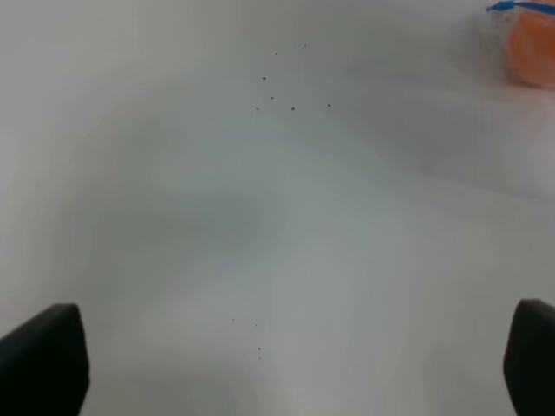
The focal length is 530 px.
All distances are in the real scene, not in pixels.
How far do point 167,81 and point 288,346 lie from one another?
0.28 metres

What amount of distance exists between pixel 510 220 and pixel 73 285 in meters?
0.33

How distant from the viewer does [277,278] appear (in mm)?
388

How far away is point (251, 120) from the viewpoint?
1.546ft

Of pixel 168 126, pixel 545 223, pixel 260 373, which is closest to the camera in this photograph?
pixel 260 373

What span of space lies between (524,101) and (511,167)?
0.259 ft

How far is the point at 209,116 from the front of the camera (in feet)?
1.56

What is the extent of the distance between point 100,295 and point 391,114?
28.6 centimetres

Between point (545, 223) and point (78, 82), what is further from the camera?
point (78, 82)

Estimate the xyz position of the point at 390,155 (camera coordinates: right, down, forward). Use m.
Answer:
(0.097, -0.042, 0.448)

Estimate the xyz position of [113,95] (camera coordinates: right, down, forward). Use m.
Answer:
(-0.151, -0.101, 0.489)

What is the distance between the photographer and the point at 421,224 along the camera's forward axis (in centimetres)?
41.2

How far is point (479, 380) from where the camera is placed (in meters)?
0.35

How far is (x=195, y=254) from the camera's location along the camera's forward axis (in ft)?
1.31

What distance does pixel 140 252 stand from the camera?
0.40 meters

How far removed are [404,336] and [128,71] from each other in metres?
0.35

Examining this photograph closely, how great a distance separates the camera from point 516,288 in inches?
15.03

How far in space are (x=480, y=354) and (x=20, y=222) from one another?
1.160 ft

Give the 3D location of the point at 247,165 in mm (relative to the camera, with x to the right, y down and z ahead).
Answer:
(-25, -33, 444)

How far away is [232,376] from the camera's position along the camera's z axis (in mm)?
350

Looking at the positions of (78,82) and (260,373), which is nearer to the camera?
(260,373)

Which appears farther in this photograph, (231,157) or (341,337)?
(231,157)

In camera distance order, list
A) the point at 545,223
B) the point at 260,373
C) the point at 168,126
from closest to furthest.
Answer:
1. the point at 260,373
2. the point at 545,223
3. the point at 168,126
